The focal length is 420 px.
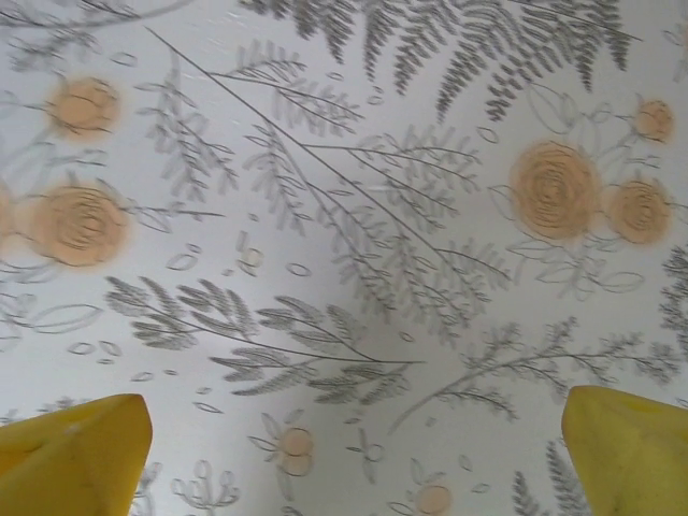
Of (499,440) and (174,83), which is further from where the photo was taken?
(499,440)

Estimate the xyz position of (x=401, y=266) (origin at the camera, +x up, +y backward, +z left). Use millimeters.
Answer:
(-3, -156, -20)

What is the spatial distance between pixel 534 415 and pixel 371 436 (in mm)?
67

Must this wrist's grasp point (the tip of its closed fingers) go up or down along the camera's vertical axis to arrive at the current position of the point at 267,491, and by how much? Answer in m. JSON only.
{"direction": "down", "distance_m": 0.048}

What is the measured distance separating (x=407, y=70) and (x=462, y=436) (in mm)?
142

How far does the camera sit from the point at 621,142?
0.572 ft

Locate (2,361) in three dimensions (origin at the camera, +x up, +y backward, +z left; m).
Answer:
(-0.033, -0.132, 0.110)

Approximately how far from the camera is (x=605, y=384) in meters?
0.172

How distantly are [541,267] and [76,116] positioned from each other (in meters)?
0.177

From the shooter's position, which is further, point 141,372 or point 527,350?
point 527,350

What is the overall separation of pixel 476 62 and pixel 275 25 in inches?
3.06

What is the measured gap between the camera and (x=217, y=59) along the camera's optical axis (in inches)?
5.71

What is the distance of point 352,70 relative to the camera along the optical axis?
0.154 metres

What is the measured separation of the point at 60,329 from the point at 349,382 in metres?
0.099

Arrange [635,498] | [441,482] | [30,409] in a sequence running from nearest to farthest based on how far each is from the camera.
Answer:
1. [635,498]
2. [30,409]
3. [441,482]

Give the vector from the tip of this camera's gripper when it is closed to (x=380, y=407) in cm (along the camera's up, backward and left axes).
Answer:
(-2.1, -6.1, -1.0)

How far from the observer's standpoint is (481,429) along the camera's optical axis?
162 mm

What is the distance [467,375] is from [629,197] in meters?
0.103

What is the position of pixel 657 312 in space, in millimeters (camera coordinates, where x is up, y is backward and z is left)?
(-23, -177, -132)

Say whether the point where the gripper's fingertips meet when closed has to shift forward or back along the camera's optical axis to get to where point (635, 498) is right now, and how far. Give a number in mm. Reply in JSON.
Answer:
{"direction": "back", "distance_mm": 21}

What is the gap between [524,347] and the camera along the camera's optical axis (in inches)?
6.52

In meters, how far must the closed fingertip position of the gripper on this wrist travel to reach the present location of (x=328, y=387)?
0.059

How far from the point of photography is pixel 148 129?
0.141 m

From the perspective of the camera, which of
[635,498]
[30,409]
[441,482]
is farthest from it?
[441,482]

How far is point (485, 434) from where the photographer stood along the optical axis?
162 millimetres

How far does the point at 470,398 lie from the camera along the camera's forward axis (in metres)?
0.161

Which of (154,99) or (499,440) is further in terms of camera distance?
(499,440)
